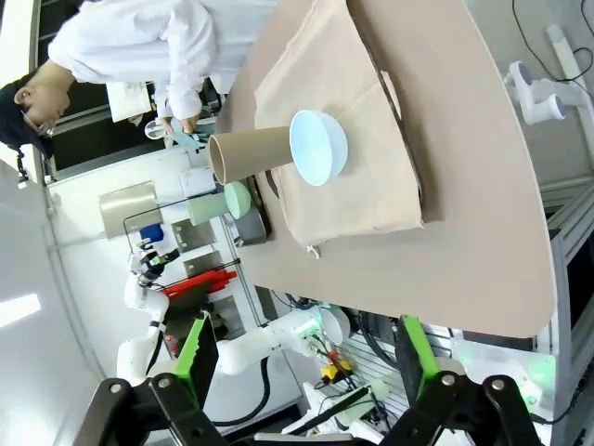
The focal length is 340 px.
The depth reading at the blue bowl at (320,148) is 46.5 cm.
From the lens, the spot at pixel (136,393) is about 8.9 cm away.
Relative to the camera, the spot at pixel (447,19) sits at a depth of 27.3 cm.
